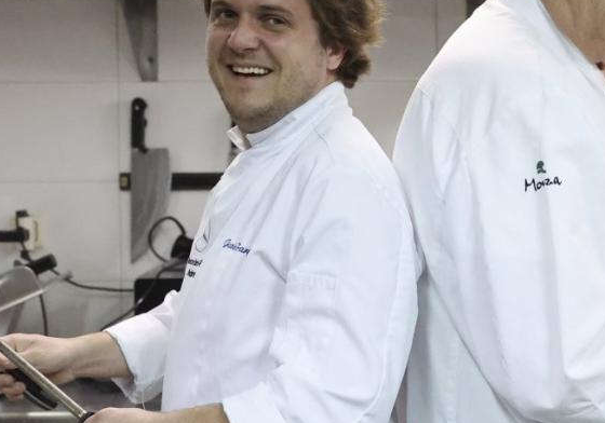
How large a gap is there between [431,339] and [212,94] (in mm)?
1584

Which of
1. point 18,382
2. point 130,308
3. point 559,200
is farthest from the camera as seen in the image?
point 130,308

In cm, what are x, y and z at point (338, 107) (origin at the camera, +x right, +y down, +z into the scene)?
(4, -13, 143)

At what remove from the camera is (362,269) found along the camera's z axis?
126cm

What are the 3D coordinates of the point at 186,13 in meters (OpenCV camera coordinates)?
(-0.27, -0.47, 2.84)

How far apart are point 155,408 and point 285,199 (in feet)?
3.61

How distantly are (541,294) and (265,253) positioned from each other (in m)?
0.32

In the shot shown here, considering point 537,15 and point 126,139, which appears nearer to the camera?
point 537,15

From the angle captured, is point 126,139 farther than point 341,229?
Yes

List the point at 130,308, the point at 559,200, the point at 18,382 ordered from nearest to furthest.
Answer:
the point at 559,200, the point at 18,382, the point at 130,308

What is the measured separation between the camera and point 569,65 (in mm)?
1361

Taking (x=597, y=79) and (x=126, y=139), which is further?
(x=126, y=139)

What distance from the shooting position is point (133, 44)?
2.76 m

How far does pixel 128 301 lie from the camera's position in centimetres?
283

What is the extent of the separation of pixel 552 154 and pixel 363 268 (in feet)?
0.77

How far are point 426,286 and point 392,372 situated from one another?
14 centimetres

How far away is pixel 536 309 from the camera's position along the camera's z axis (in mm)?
1200

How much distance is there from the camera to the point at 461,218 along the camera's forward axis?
1.25 m

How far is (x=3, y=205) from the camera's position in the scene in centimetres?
287

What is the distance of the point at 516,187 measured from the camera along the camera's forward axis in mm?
1227

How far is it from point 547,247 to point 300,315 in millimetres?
269

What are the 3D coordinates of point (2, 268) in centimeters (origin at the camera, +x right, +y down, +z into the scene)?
(-69, 13, 285)

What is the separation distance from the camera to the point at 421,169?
1308 millimetres
